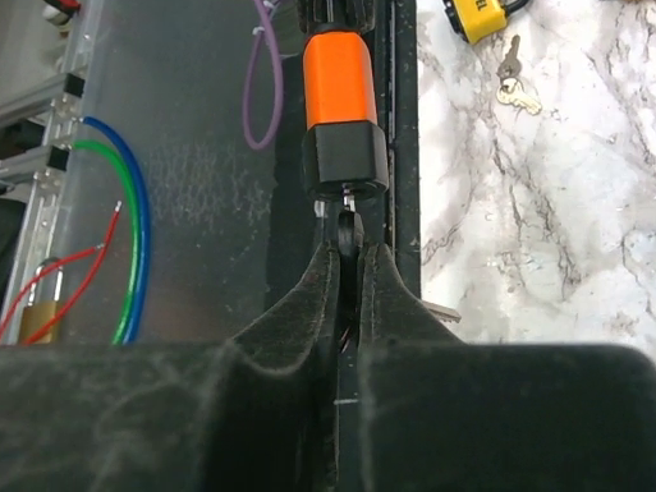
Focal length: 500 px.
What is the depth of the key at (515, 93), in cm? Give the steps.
True size ≈ 3.4 cm
Edges: (500, 87), (539, 102)
Apparent size = √((539 - 500)² + (102 - 87)²) = 42 px
Distance = focal length · true size / apparent size = 500 · 3.4 / 42 = 40.5 cm
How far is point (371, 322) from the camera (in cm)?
8.8
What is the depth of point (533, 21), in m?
0.409
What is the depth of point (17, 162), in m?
0.717
